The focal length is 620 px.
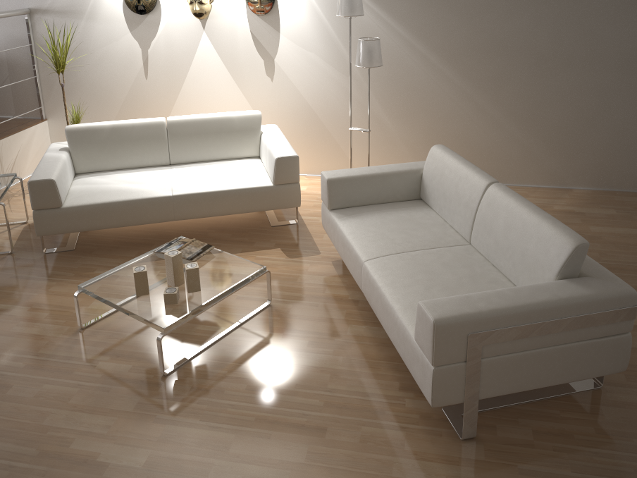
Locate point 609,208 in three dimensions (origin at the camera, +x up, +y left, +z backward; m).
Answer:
(0.24, -2.21, -4.75)

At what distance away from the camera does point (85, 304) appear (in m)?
3.65

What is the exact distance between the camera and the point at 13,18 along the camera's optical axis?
543cm

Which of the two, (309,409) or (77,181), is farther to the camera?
(77,181)

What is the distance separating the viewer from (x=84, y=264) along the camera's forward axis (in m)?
4.10

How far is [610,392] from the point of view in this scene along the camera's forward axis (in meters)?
2.92

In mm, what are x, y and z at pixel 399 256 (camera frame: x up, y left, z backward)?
(-85, -417, -3253)

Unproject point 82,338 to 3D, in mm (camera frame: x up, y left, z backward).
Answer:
(-517, 1241, -3351)

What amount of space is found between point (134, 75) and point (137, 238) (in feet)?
6.00

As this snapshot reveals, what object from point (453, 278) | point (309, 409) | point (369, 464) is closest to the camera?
point (369, 464)

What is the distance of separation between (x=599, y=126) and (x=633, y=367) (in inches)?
96.6

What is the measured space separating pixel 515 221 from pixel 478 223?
1.00 feet

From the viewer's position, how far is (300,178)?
548cm

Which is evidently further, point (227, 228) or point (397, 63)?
point (397, 63)

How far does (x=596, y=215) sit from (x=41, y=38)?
16.3ft

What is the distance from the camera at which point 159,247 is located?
3729 millimetres

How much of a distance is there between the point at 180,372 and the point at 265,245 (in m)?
1.37

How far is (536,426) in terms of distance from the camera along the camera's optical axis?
2.74 meters

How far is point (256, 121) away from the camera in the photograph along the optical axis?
4729 mm

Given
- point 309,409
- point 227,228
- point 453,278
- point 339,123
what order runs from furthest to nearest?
1. point 339,123
2. point 227,228
3. point 453,278
4. point 309,409

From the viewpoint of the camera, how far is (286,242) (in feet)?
14.2

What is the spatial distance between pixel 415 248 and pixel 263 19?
2.71 m

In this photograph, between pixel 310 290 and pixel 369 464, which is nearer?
pixel 369 464
